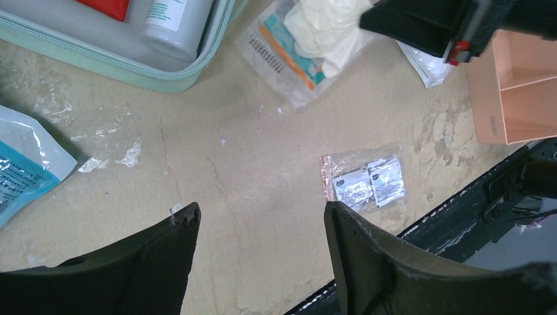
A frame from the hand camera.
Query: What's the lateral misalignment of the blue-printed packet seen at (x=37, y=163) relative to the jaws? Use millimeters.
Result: Best guess: 189 millimeters to the left.
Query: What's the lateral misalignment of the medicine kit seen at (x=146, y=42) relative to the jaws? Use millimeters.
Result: Best guess: 104 millimeters to the left.
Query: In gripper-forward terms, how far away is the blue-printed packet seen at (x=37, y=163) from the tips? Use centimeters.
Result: The blue-printed packet seen at (x=37, y=163) is 7 centimeters ahead.
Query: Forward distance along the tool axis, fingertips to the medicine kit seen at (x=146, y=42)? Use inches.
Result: It's 6 inches.
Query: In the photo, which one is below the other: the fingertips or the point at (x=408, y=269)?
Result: In the photo, the point at (x=408, y=269) is below the fingertips.
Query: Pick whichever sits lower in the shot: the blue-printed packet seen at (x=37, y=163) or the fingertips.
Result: In the shot, the fingertips appear lower than the blue-printed packet seen at (x=37, y=163).
